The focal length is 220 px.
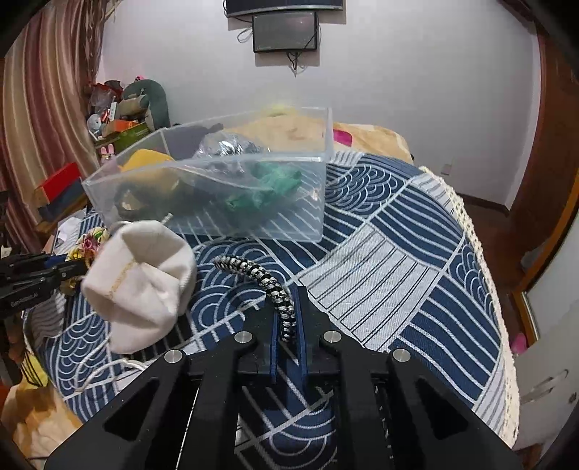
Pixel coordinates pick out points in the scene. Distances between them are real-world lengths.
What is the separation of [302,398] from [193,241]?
15.0 centimetres

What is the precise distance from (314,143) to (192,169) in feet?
0.592

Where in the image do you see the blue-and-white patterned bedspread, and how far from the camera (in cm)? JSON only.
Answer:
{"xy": [397, 253], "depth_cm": 14.7}

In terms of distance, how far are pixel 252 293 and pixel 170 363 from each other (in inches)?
3.35

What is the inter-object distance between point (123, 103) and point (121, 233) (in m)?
1.947

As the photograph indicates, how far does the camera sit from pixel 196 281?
155mm

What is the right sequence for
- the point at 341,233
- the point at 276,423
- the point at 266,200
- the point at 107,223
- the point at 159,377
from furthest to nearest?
the point at 107,223 → the point at 341,233 → the point at 266,200 → the point at 276,423 → the point at 159,377

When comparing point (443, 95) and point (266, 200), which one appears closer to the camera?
point (266, 200)

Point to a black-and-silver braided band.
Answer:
(264, 278)

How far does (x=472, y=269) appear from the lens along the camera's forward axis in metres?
0.123

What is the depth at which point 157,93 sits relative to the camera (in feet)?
4.022

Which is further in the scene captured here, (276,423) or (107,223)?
(107,223)

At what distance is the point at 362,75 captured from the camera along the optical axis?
3.511ft

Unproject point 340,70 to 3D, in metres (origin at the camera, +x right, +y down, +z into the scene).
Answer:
(0.362, -1.071, 1.080)

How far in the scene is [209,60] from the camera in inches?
44.29

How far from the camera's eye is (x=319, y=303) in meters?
0.134

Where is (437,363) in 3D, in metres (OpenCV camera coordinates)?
(0.085, 0.068, 0.088)

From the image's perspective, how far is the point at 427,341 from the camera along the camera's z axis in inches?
3.88

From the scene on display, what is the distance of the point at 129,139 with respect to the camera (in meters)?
1.166
